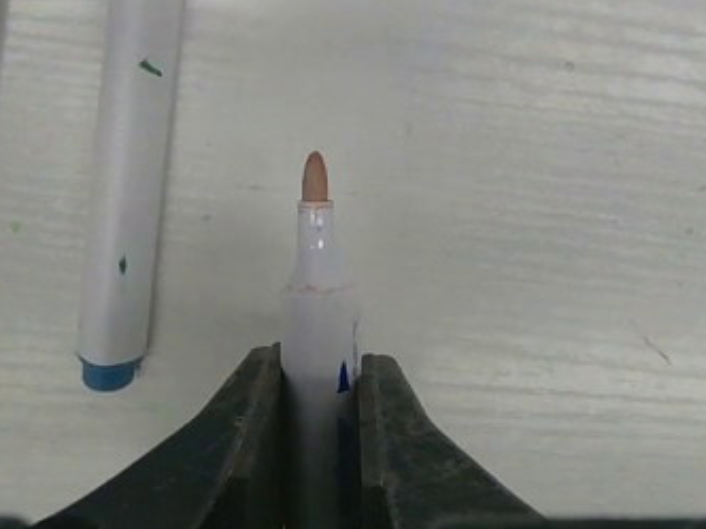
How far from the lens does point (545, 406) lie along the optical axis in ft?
0.583

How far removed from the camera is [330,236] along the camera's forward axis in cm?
14.4

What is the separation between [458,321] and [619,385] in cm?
3.9

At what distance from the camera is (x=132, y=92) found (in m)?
0.152

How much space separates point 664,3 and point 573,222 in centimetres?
4.6

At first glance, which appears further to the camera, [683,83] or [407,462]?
[683,83]

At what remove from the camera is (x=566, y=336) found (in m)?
0.174

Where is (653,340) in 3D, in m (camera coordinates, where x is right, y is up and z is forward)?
(0.064, -0.016, 0.176)

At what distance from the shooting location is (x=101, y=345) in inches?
6.31

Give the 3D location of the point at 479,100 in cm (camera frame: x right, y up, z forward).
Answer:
(2.5, 3.2, 16.2)

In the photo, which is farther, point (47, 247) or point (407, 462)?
point (47, 247)

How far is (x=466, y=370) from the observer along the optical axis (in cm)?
17.5

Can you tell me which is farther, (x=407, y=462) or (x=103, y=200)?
(x=103, y=200)

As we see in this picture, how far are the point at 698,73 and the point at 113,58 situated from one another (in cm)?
11.3

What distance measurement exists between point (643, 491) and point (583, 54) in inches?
3.80

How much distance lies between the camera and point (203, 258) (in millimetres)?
165

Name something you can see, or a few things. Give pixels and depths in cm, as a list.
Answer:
- white pen (315,256): 14.2 cm

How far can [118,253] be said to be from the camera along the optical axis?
15.9 centimetres
